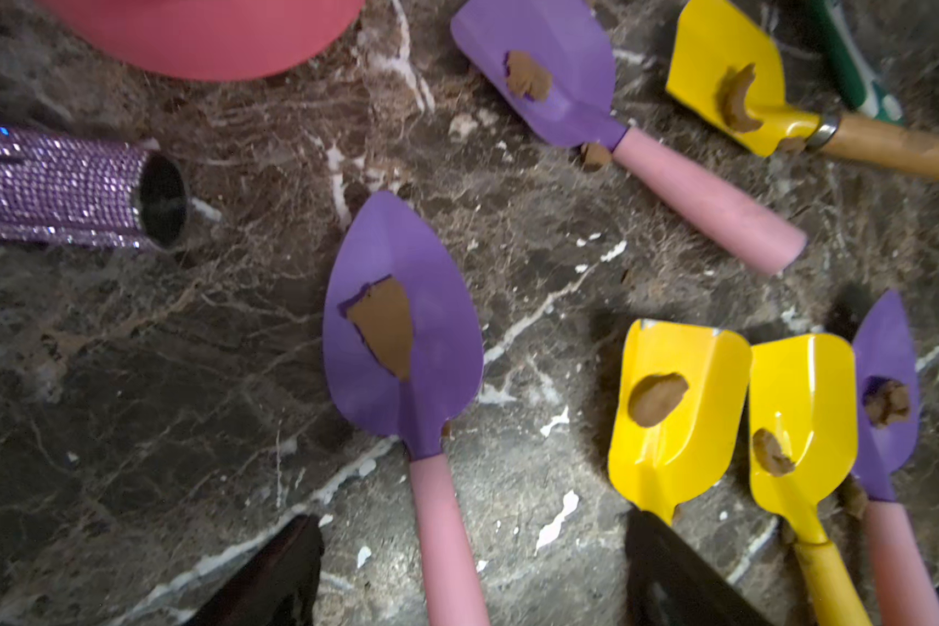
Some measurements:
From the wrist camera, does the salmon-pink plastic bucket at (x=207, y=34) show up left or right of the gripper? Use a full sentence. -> The salmon-pink plastic bucket at (x=207, y=34) lies to the gripper's left.
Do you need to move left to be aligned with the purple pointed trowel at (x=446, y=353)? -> yes
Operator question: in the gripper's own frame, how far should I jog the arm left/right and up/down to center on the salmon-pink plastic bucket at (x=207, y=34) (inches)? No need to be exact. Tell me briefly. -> Move the gripper 4 inches left and 5 inches up.
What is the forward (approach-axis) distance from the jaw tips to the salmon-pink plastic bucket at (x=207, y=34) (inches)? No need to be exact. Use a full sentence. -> The fingertips would come level with the salmon-pink plastic bucket at (x=207, y=34) after a forward move of 4 inches.
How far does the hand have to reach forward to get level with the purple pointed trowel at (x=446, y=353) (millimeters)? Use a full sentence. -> For the fingertips to be even with the purple pointed trowel at (x=446, y=353), the arm must advance 88 millimeters.
